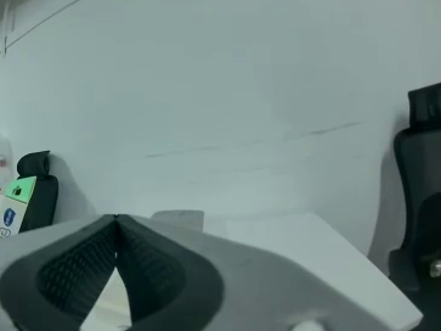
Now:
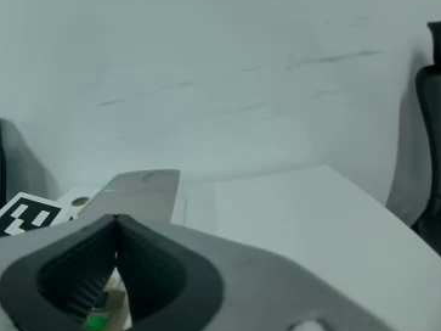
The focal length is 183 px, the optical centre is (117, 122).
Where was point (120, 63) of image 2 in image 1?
[164, 128]
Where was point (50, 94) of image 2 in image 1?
[102, 142]
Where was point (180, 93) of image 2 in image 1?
[206, 154]
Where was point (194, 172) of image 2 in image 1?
[214, 213]
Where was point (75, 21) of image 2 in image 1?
[130, 89]
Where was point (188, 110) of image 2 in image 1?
[212, 167]
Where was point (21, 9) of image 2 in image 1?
[81, 68]
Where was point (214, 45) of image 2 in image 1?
[233, 122]
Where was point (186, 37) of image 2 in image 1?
[214, 114]
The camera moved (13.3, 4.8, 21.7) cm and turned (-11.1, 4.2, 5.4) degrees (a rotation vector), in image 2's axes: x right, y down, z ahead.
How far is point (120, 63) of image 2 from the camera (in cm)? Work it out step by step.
Same point in image 1: (164, 128)
Lens distortion: small
Without the rotation = (164, 128) rotated by (11.1, -4.2, -5.4) degrees = (149, 89)
Disparity in x = 149 − 120 = 29 px
Pixels from centre = 149 − 117 = 32 px
Depth = (focal length × move right − pixels from centre × move ahead) / disparity = (183 × 13.3 − 32 × 21.7) / 29 = (2433.9 − 694.4) / 29 = 1739.5 / 29 = 60.0 cm
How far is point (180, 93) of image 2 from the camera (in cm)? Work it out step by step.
Same point in image 1: (206, 154)
Lens distortion: too large to triangulate
Depth by eye ≈ 53.8 cm
